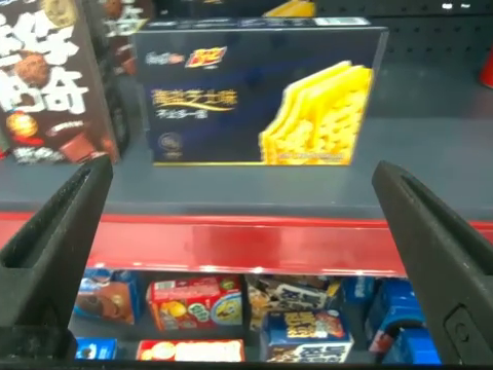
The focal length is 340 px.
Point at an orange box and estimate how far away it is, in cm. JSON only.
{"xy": [193, 303], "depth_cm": 56.2}
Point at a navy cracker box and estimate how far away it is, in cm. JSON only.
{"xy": [255, 82], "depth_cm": 23.3}
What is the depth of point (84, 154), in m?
0.278
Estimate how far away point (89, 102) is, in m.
0.251
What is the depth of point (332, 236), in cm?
23.3
